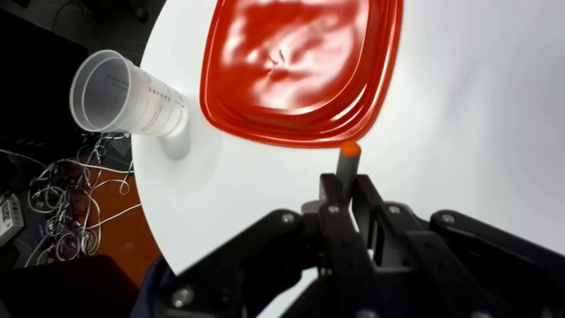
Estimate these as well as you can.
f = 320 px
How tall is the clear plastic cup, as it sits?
4.4 inches

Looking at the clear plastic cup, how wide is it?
3.0 inches

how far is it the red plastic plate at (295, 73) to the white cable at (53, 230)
68.7 inches

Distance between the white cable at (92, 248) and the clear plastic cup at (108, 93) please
54.1 inches

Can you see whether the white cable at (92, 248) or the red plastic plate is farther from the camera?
the white cable

